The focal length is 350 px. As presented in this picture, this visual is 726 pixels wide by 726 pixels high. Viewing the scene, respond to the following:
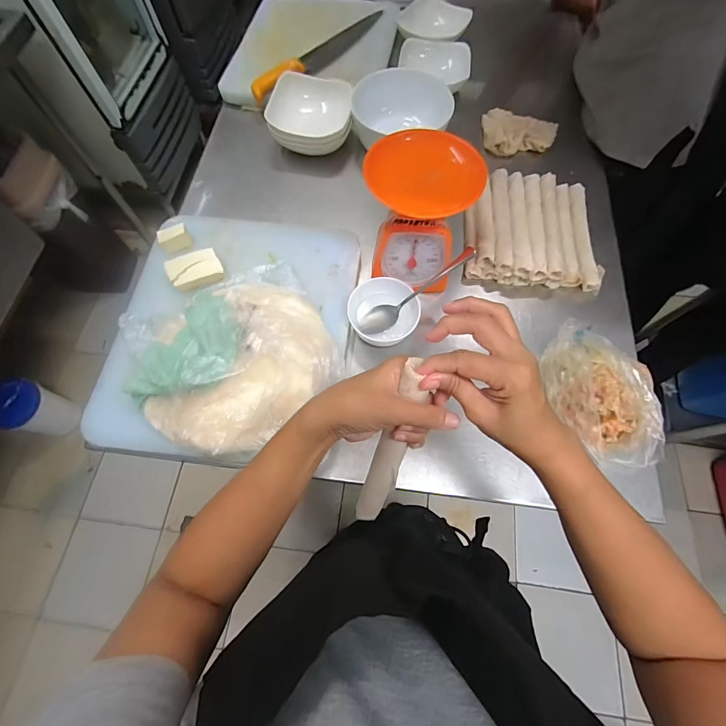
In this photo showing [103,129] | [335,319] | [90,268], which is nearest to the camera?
[335,319]

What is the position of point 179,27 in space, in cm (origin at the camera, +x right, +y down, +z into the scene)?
(-76.1, -138.8, 145.8)

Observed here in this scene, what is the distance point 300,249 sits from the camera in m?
0.588

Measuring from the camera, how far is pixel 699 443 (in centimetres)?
128.3

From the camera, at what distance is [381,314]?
1.769ft

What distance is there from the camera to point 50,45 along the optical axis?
3.210ft

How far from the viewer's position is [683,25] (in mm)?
513

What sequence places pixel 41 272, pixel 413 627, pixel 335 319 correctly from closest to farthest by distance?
pixel 413 627 → pixel 335 319 → pixel 41 272

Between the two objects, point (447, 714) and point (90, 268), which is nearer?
point (447, 714)

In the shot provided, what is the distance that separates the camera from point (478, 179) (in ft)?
1.473

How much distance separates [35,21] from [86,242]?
2.231 ft

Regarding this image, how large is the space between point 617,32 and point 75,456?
6.292ft

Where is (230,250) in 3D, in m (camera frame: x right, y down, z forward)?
(-0.217, -0.184, 0.576)

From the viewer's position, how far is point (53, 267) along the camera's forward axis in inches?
54.64

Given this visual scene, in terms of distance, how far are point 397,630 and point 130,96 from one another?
68.20 inches

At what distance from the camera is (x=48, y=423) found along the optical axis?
1275 mm

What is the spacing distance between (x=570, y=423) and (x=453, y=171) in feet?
1.190

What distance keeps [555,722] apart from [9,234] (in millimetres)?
1461

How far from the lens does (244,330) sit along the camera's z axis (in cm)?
47.6

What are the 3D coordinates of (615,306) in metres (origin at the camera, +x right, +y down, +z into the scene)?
(0.434, -0.096, 0.605)

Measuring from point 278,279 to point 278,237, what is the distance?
93mm

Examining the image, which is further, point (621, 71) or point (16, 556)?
point (16, 556)

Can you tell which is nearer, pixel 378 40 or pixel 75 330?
pixel 378 40
